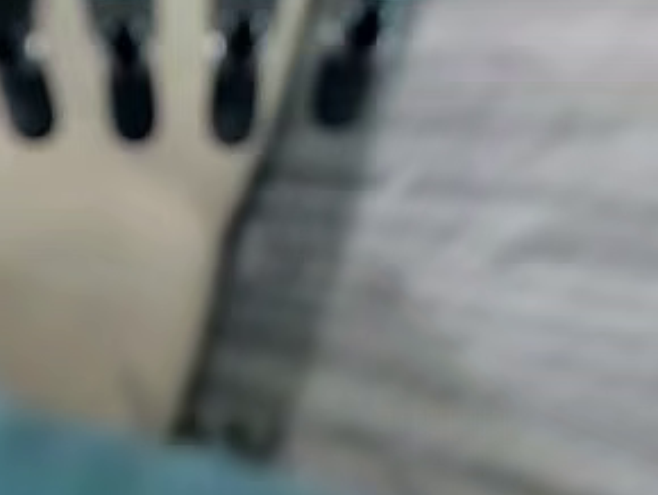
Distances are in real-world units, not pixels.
line length the spot at column 357, row 96 to the spot at column 654, row 414 - 6.6 in
line length the spot at column 622, row 169 to the spot at column 643, row 126 - 0.6 in
distance from camera to the spot at column 622, row 169 - 10.4 in
